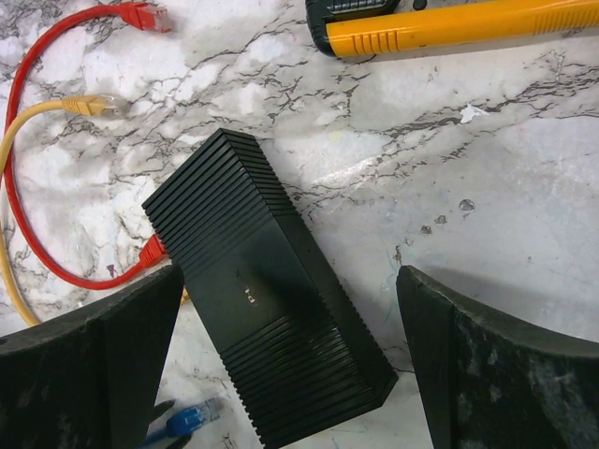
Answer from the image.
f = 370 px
> Suppose the yellow-and-black tool handle is pushed on its left side, camera view. Does it slide toward the red plug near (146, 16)?
no
> If the red plug were pushed sideways toward the image's middle, would it go left or right?
right
